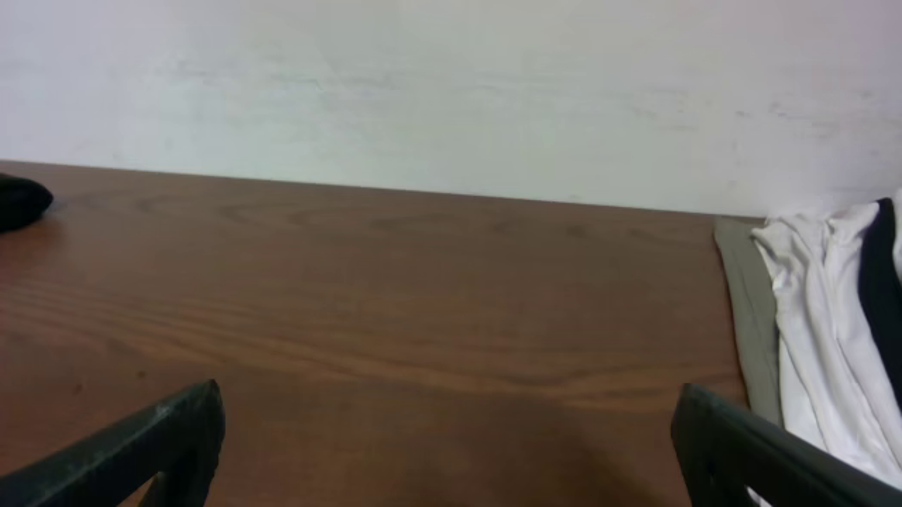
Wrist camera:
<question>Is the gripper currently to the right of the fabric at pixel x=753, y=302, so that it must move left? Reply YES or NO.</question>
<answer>NO.</answer>
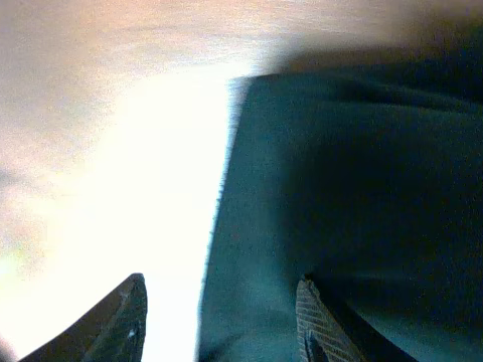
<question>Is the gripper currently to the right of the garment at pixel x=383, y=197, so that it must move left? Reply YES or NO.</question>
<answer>NO.</answer>
